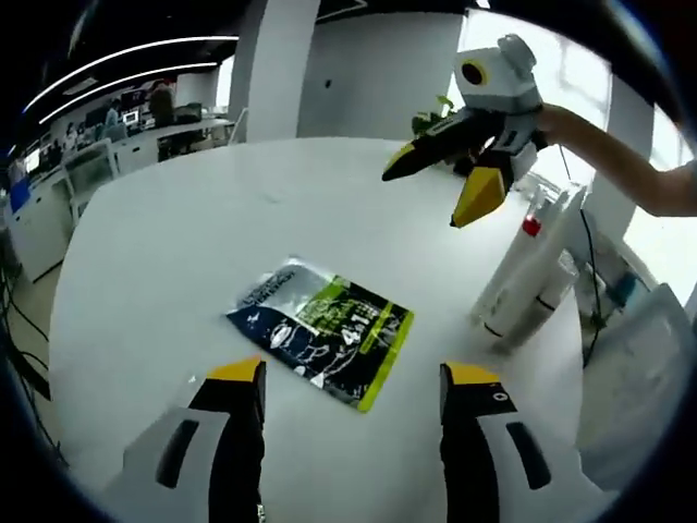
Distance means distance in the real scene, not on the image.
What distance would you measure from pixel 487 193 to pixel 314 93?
11.963ft

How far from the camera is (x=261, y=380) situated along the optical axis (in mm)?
92

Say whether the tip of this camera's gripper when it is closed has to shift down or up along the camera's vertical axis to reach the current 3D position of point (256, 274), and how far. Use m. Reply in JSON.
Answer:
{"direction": "up", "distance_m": 0.037}

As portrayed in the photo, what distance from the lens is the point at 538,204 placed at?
158mm

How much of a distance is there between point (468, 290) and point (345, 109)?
3135 millimetres

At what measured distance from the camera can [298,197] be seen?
1.355 feet

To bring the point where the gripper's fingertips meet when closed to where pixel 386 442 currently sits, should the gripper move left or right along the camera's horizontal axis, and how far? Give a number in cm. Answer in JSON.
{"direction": "right", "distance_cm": 2.6}

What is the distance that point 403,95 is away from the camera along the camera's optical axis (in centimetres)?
212.4

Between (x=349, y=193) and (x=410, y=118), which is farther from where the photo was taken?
(x=410, y=118)

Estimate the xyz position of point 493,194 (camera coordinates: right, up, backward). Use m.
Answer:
(0.095, 0.045, -0.130)

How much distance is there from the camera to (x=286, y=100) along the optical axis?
7.370ft

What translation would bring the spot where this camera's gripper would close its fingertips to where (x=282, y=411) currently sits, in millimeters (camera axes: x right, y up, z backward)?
(-48, -57, -11)

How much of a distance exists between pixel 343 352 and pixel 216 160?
26.93 inches

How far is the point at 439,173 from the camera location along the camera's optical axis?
33.18 inches

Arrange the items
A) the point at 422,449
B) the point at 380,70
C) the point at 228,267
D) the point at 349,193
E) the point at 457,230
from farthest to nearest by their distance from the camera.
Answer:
the point at 380,70 → the point at 349,193 → the point at 457,230 → the point at 228,267 → the point at 422,449

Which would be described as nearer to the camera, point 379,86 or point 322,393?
point 322,393

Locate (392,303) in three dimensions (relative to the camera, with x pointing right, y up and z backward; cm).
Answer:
(4.2, -4.4, -23.9)

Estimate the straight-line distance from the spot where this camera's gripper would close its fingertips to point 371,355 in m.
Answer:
0.072

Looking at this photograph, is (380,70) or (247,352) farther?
(380,70)

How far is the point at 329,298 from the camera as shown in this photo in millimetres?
229

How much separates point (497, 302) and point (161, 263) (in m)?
0.378

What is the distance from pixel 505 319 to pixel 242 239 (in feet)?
1.050

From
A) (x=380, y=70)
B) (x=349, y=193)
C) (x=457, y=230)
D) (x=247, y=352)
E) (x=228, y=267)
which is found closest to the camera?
(x=247, y=352)

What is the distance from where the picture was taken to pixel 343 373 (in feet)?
0.555

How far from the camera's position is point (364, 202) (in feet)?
1.459

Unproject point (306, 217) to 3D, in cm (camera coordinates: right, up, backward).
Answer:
(-7.4, 7.0, -35.7)

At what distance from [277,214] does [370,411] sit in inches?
12.19
